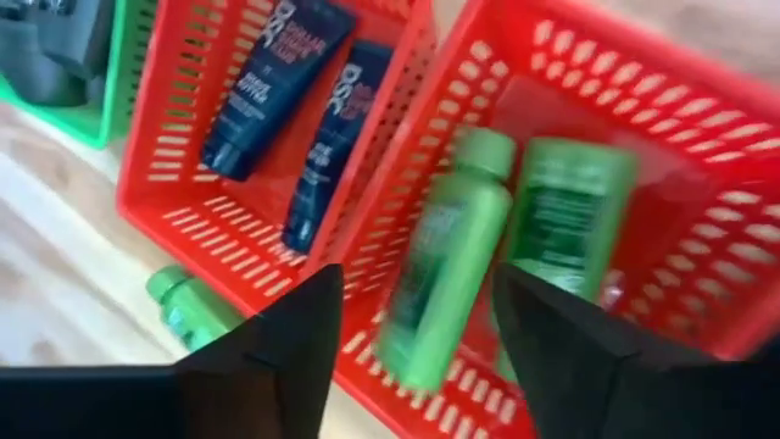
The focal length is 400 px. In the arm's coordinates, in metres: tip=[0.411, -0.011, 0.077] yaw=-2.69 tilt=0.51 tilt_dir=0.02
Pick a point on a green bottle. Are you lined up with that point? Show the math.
Green bottle: pixel (456, 237)
Spot straight below the gripper: (466, 254)
Gap right in the image ≈ -0.004 m
Gap up in the image ≈ 0.005 m
Image right, in the arm's axes = (cos(yaw), sin(yaw)) = (cos(-2.69), sin(-2.69)) = (-0.900, -0.436)
Image up, in the arm's axes = (-sin(yaw), cos(yaw)) = (0.436, -0.900)
Move = gap right * image right + gap up * image up = -0.004 * (-0.900, -0.436) + 0.005 * (0.436, -0.900) = (0.006, -0.003) m
Goal = tip + move = (0.411, -0.011) + (0.006, -0.003) = (0.417, -0.014) m
Length of the move = sqrt(0.006^2 + (-0.003)^2) = 0.007 m
Lined up (within 0.02 m)? 0.007 < 0.02, so yes
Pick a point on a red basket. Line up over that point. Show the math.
Red basket: pixel (545, 71)
Spot straight below the gripper: (466, 254)
Gap right in the image ≈ 0.021 m
Gap up in the image ≈ 0.068 m
Image right, in the arm's axes = (cos(yaw), sin(yaw)) = (cos(-2.69), sin(-2.69)) = (-0.900, -0.436)
Image up, in the arm's axes = (-sin(yaw), cos(yaw)) = (0.436, -0.900)
Move = gap right * image right + gap up * image up = 0.021 * (-0.900, -0.436) + 0.068 * (0.436, -0.900) = (0.011, -0.070) m
Goal = tip + move = (0.411, -0.011) + (0.011, -0.070) = (0.422, -0.081) m
Length of the move = sqrt(0.011^2 + (-0.070)^2) = 0.071 m
Lined up before moving (within 0.02 m)? 0.071 >= 0.02, so no
